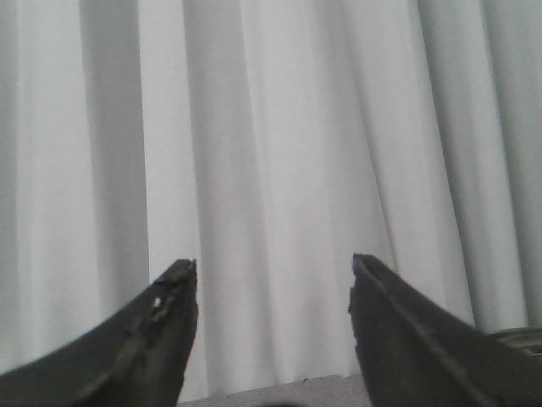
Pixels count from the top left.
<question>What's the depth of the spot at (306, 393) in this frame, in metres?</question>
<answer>0.571 m.</answer>
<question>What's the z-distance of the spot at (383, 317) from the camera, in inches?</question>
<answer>3.5 in.</answer>
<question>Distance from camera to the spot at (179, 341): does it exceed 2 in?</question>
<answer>Yes.</answer>
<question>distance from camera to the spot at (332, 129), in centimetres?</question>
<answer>59.6 cm.</answer>
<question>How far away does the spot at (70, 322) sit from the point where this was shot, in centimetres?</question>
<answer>58.4 cm.</answer>
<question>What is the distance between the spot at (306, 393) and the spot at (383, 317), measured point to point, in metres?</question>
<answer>0.545 m.</answer>
